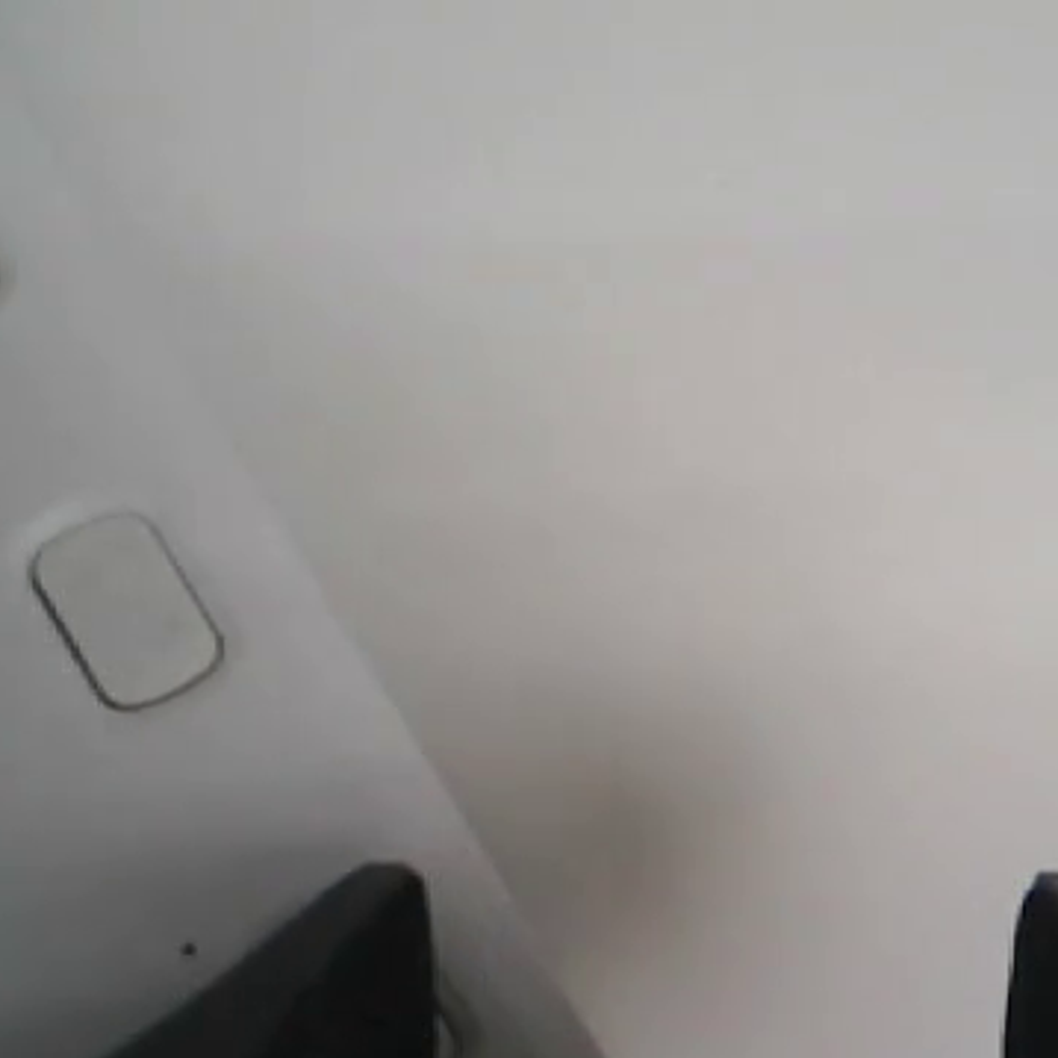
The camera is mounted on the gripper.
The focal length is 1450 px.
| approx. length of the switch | 1.6 cm |
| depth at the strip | 11.7 cm |
